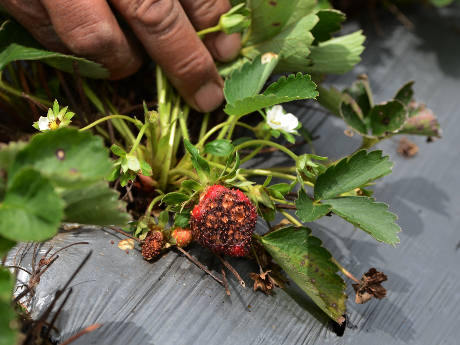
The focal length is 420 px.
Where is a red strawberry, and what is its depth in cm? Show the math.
Position in the image: (224, 220)
Opposite edges: (207, 187), (240, 255)
Apparent size = sqrt((240 - 207)**2 + (255 - 187)**2) = 76 px
Physical size ~ 3.4 cm
Depth = focal length * physical size / apparent size = 420 * 3.4 / 76 = 18.8 cm
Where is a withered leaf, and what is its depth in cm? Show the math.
Position in the image: (370, 286)
Opposite edges: (356, 302), (383, 273)
Apparent size = sqrt((383 - 356)**2 + (302 - 273)**2) = 40 px
Physical size ~ 2.0 cm
Depth = focal length * physical size / apparent size = 420 * 2.0 / 40 = 21.0 cm
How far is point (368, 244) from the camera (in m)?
0.259
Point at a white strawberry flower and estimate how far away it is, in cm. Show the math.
Position in the image: (54, 119)
Opposite edges: (35, 127), (72, 112)
Apparent size = sqrt((72 - 35)**2 + (127 - 112)**2) = 40 px
Physical size ~ 1.9 cm
Depth = focal length * physical size / apparent size = 420 * 1.9 / 40 = 19.9 cm
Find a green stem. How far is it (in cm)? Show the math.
Position in the image: (170, 146)
Opposite edges: (162, 189), (178, 96)
Apparent size = sqrt((178 - 162)**2 + (189 - 96)**2) = 94 px
Physical size ~ 5.2 cm
Depth = focal length * physical size / apparent size = 420 * 5.2 / 94 = 23.2 cm
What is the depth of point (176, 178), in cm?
23.5
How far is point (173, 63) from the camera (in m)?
0.233
